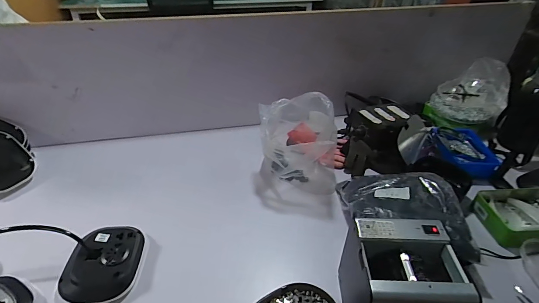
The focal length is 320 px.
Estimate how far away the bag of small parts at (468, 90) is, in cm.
86.5
